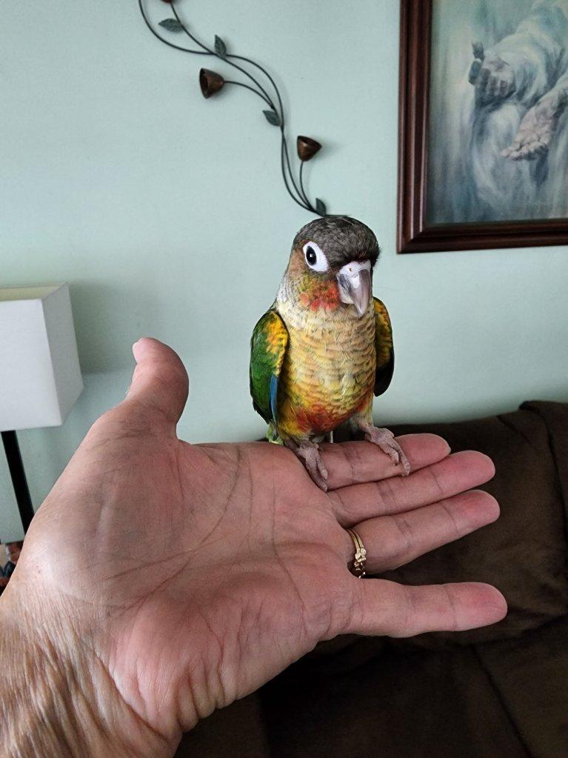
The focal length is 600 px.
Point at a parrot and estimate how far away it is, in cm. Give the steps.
Pixel: (324, 344)
Endpoints: (315, 481), (333, 215)
Apparent size = √((333 - 315)² + (481 - 215)²) = 267 px
Physical size ≈ 12.5 cm
Depth = focal length × physical size / apparent size = 600 × 12.5 / 267 = 28.1 cm
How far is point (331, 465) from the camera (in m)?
0.312
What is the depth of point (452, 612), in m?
0.259
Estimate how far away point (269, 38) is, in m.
0.387
